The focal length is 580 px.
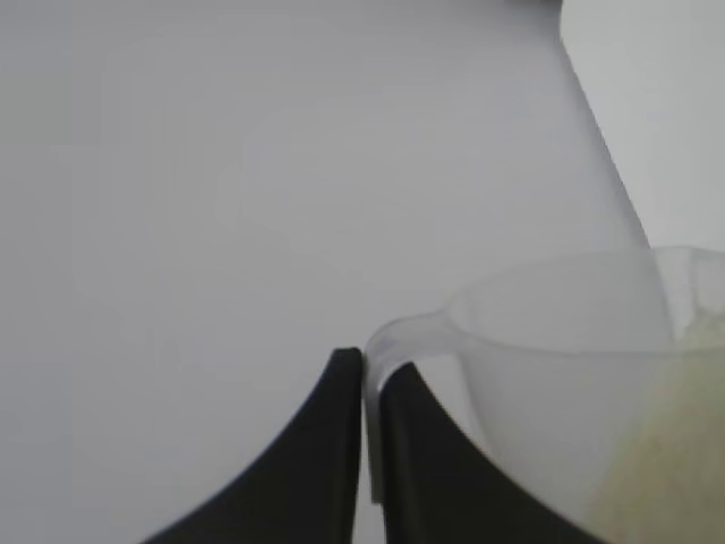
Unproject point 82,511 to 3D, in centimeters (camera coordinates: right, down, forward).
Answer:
(-19.1, 16.9, 39.1)

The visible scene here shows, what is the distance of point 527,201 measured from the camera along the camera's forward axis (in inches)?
22.44

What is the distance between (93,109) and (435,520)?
0.61 meters

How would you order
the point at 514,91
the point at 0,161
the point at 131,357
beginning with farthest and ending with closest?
1. the point at 514,91
2. the point at 0,161
3. the point at 131,357

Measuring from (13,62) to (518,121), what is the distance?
0.53 m

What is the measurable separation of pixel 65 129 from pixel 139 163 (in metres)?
0.09

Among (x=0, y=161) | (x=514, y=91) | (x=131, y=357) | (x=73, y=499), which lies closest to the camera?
(x=73, y=499)

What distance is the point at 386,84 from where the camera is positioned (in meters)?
0.64

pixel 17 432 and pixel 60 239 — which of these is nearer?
pixel 17 432

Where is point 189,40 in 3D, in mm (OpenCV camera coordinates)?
(-200, -241, 654)

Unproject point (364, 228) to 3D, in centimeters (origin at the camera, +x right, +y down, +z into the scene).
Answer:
(-0.5, -2.6, 53.3)

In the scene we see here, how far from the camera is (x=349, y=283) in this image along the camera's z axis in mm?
503

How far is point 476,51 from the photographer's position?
2.255ft

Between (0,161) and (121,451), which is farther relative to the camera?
(0,161)

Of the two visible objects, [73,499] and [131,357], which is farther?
[131,357]

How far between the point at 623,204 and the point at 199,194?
0.39 m

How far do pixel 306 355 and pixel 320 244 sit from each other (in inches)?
4.11

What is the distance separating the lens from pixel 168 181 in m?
0.54

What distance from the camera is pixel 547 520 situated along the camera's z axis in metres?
0.07

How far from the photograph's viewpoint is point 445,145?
0.60 m

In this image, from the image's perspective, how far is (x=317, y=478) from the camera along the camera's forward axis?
0.07 meters

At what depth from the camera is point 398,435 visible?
0.09 m

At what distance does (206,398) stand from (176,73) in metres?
0.36
